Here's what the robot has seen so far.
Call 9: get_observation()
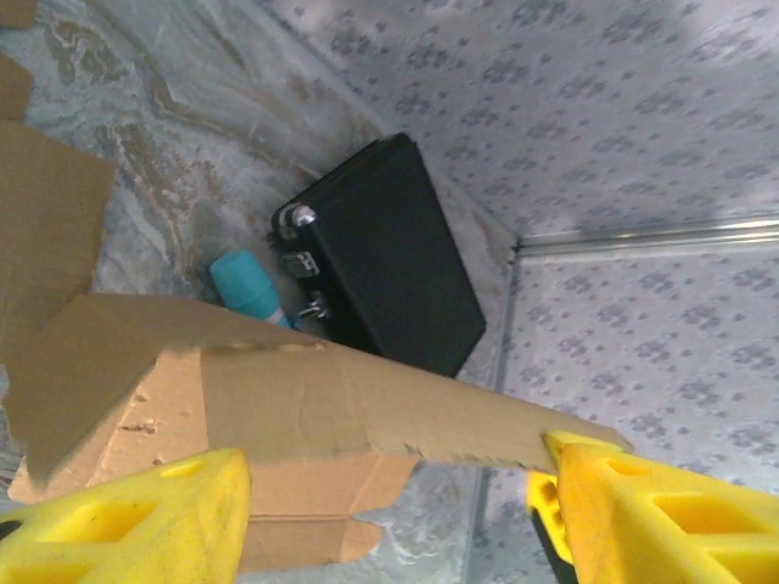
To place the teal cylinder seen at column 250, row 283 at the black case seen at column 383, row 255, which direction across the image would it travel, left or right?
right
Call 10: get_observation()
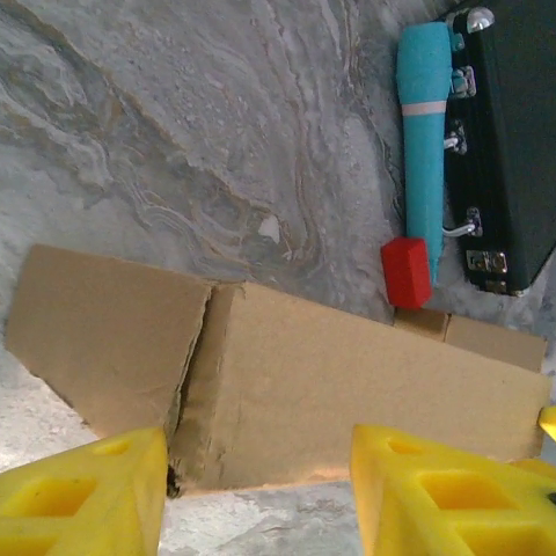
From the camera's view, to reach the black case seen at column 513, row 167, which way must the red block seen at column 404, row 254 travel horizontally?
right
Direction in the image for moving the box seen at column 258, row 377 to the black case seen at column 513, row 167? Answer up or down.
up
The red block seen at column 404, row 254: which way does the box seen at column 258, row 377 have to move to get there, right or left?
right
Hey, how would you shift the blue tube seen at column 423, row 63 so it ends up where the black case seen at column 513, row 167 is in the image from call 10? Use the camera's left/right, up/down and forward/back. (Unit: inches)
right by 4.3, down by 2.8 and forward by 2.3
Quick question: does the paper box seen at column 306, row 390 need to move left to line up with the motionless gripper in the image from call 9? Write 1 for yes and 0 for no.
0
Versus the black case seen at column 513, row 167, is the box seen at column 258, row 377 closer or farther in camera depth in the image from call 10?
closer
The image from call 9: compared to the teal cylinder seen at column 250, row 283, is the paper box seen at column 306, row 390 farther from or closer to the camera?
closer
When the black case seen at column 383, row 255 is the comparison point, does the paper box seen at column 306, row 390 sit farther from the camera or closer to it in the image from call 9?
closer
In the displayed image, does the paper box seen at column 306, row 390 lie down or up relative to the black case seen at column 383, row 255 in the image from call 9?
down
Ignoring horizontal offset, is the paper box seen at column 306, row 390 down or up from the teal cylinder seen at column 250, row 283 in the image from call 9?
down
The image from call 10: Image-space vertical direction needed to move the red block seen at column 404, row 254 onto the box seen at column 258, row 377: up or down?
down
